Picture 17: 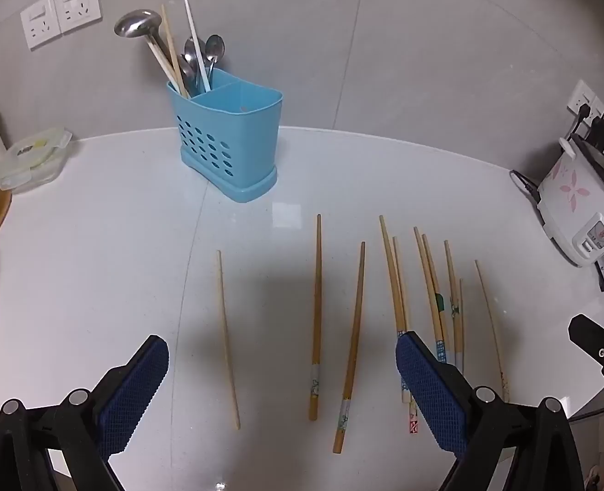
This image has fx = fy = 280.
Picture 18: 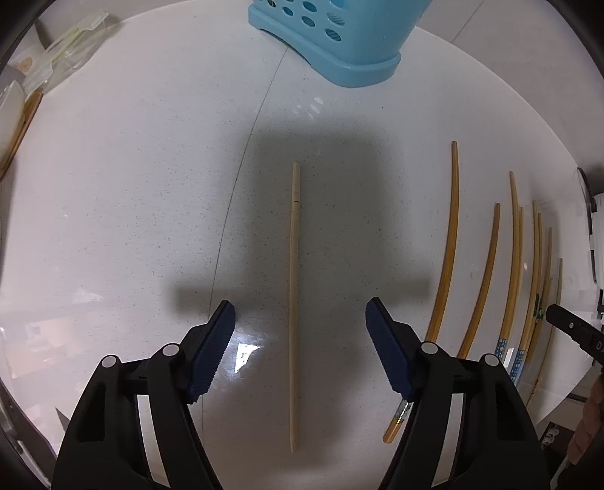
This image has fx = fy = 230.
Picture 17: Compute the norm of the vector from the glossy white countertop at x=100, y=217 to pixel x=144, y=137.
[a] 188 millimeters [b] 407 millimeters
[a]

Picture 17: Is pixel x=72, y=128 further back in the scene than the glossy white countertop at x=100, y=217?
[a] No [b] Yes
[b]

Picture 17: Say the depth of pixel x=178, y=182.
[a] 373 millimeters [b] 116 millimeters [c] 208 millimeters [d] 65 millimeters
[a]

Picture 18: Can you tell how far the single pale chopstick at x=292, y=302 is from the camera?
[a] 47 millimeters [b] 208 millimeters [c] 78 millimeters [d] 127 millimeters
[d]

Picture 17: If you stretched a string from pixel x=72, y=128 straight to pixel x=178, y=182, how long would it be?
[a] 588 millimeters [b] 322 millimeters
[b]

